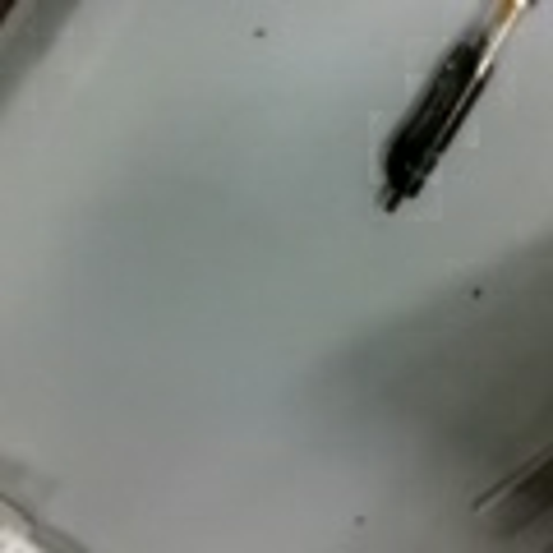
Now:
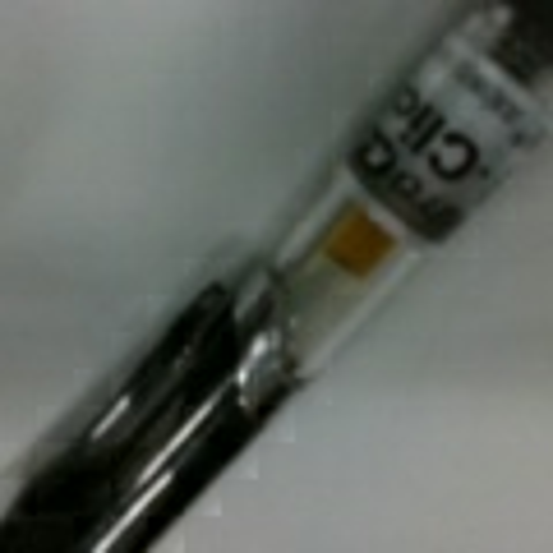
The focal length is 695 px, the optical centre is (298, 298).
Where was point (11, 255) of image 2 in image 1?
[388, 57]
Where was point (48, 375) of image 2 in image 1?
[398, 102]
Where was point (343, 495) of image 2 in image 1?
[506, 133]
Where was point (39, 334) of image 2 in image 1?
[396, 86]
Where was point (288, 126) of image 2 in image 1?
out of view
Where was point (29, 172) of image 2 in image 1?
[395, 25]
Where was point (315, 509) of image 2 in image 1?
[496, 141]
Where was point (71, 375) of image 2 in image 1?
[406, 101]
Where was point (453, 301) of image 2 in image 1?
[539, 42]
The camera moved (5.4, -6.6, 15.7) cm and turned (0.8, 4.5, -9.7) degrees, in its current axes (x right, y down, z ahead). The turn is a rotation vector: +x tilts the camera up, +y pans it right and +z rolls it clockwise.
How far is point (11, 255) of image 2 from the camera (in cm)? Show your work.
Match in image 1: (388, 57)
Lens distortion: small
With the camera's turn undone = (388, 57) rotated by (-0.8, -4.5, 9.7) degrees = (371, 84)
Shift in x = 371 - 11 = 360 px
Pixels from centre = 371 - 298 = 73 px
Depth = (focal length × move right - pixels from centre × move ahead) / shift = (695 × 5.4 - 73 × 15.7) / 360 = (3753 - 1146.1) / 360 = 2606.9 / 360 = 7.2 cm
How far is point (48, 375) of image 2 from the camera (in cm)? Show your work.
Match in image 1: (398, 102)
Lens distortion: small
With the camera's turn undone = (398, 102) rotated by (-0.8, -4.5, 9.7) degrees = (373, 129)
Shift in x = 373 - 48 = 325 px
Pixels from centre = 373 - 298 = 75 px
Depth = (focal length × move right - pixels from centre × move ahead) / shift = (695 × 5.4 - 75 × 15.7) / 325 = (3753 - 1177.5) / 325 = 2575.5 / 325 = 7.9 cm
